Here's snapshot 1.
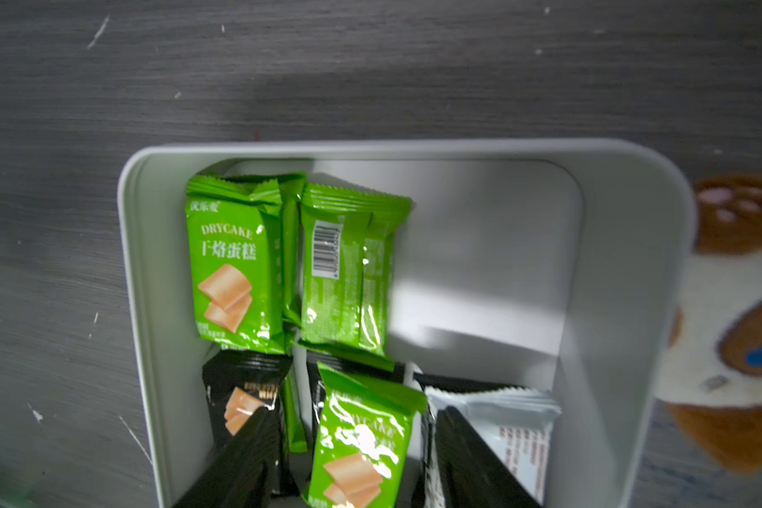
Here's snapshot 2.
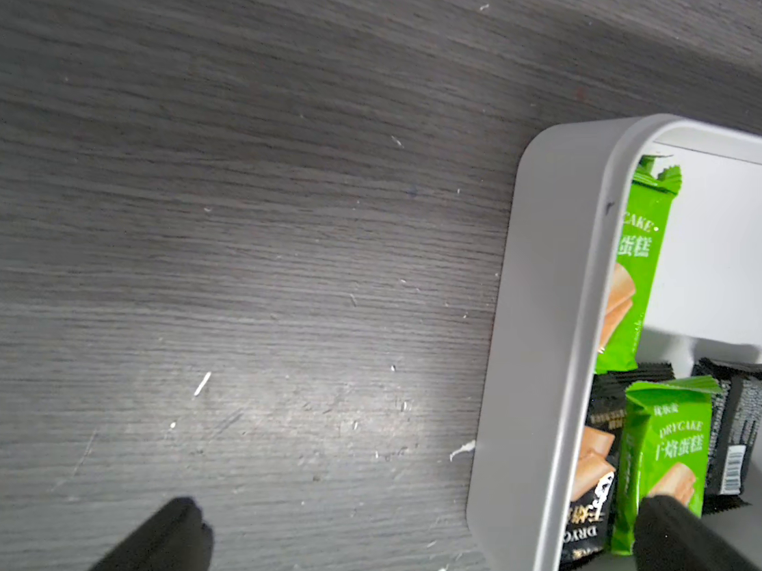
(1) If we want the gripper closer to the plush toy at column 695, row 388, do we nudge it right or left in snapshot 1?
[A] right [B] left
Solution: [A] right
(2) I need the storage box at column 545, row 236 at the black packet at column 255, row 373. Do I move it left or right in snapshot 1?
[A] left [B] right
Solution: [A] left
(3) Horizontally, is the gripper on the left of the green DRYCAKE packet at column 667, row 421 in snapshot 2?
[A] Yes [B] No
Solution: [A] Yes
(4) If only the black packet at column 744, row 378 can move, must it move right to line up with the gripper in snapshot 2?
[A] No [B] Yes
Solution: [A] No
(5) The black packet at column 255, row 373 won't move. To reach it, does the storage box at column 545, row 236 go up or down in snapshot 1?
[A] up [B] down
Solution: [B] down
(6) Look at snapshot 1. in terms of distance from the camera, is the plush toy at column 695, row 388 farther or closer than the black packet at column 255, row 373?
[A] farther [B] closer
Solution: [B] closer
